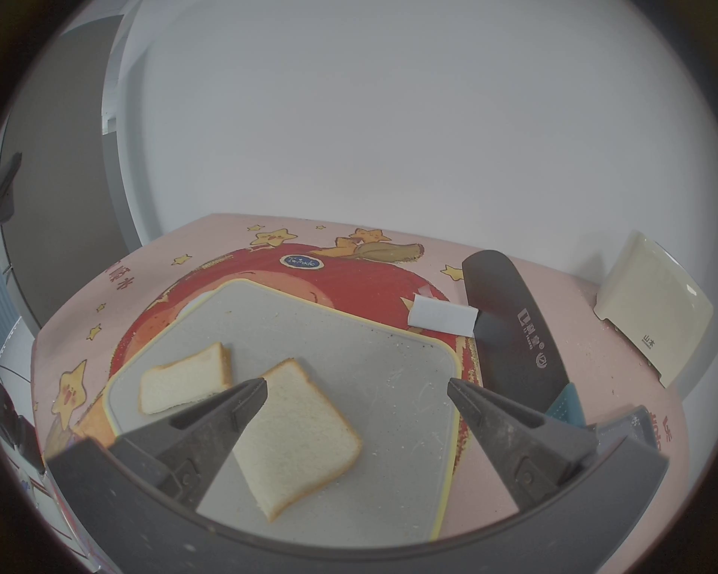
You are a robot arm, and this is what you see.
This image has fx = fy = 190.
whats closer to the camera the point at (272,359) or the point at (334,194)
the point at (272,359)
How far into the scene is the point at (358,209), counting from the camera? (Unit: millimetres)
approximately 377 millimetres
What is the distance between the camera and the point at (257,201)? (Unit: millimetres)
approximately 430 millimetres
